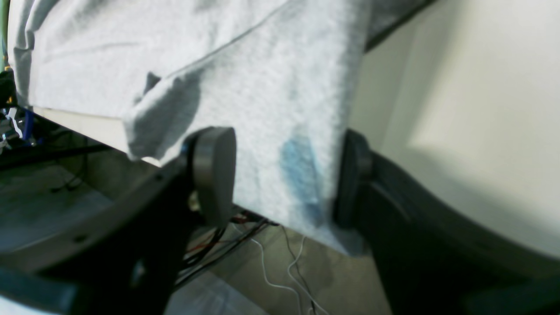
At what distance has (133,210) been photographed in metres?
0.063

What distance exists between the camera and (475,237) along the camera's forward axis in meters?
0.052

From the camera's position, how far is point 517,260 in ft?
0.151

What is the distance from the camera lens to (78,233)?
0.055 metres
